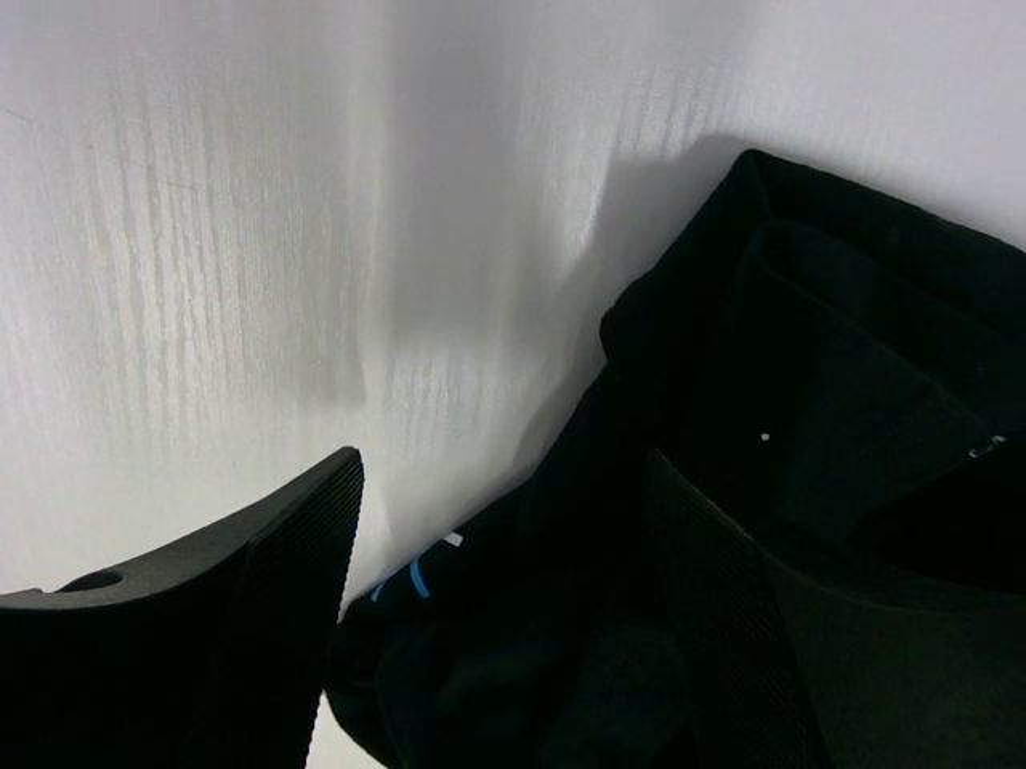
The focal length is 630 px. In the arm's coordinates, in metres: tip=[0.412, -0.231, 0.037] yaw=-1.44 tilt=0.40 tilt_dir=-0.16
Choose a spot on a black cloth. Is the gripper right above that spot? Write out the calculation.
Black cloth: at (818, 353)
Spot straight below the gripper: (491, 418)
Error right in the image ≈ 0.061 m
Error up in the image ≈ 0.035 m
Image right, in the arm's axes = (cos(yaw), sin(yaw)) = (cos(-1.44), sin(-1.44)) = (0.130, -0.991)
Image up, in the arm's axes = (-sin(yaw), cos(yaw)) = (0.991, 0.130)
Move = error right × image right + error up × image up = 0.061 × (0.130, -0.991) + 0.035 × (0.991, 0.130) = (0.043, -0.056) m
Goal = tip + move = (0.412, -0.231) + (0.043, -0.056) = (0.455, -0.287) m
Length of the move = √(0.043² + (-0.056)²) = 0.071 m
Lined up (within 0.02 m)? 0.071 ≥ 0.02, so no
